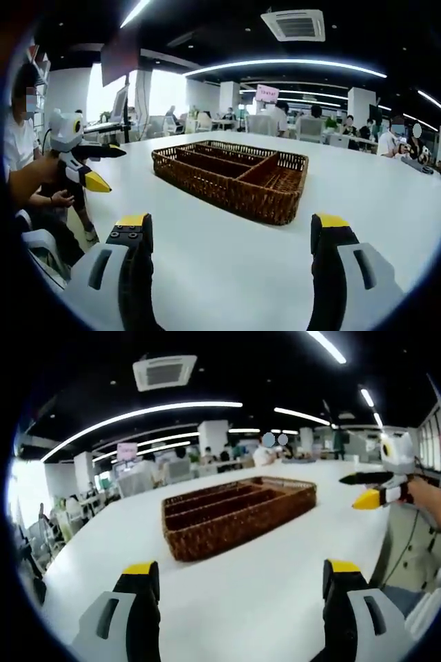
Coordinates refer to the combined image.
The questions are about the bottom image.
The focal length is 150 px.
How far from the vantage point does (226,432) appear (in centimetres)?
416.9

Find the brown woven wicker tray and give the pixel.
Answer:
[238, 511]

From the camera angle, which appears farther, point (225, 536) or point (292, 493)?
point (292, 493)

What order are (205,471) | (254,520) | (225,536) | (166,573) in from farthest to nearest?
(205,471)
(254,520)
(225,536)
(166,573)

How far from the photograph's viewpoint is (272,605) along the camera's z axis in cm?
11.4

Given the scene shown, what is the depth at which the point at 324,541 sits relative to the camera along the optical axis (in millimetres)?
190

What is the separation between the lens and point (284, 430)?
14.666 ft

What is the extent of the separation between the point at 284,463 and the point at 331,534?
130.4 centimetres

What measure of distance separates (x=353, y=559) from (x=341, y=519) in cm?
12.3

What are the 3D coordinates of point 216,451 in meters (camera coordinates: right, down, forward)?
(-0.517, -1.466, 4.135)

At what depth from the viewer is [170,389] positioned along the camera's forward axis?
88.43 inches

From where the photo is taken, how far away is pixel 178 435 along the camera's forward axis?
4.517 m

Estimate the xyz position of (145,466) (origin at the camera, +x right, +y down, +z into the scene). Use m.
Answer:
(-1.351, -0.525, 1.891)

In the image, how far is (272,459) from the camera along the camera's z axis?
1.704m

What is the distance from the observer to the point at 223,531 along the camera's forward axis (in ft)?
0.721

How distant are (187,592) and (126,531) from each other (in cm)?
30.4

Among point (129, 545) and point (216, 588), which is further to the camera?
point (129, 545)

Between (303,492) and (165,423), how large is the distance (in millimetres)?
4988
